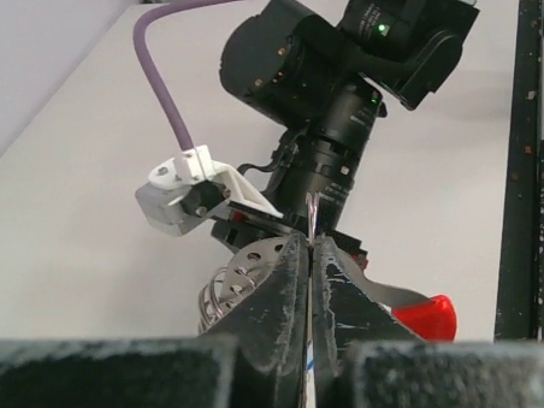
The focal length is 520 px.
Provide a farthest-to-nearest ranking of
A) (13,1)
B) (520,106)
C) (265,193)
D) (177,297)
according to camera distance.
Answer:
1. (13,1)
2. (520,106)
3. (177,297)
4. (265,193)

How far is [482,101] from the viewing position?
0.61 metres

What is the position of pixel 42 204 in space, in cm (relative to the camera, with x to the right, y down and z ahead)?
(-29.9, -0.1, 70.6)

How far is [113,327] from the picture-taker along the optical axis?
0.55m

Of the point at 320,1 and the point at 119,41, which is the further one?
the point at 119,41

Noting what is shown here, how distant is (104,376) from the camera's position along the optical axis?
0.112ft

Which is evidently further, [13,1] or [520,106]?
[13,1]

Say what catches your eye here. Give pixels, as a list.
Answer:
- keyring (240, 272)

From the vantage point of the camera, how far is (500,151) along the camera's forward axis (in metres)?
0.56

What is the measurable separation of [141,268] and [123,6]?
2.066 ft

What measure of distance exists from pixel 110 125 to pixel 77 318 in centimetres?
31.4

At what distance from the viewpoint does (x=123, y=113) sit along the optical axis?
790 mm

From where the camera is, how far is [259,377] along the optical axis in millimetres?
44

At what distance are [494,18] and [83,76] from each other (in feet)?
2.16

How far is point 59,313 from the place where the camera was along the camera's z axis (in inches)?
23.02

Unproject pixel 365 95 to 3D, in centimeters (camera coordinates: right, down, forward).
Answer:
(6.4, -7.4, 34.5)

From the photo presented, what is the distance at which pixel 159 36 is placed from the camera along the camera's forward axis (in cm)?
90.1

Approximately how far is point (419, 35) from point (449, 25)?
0.02 m
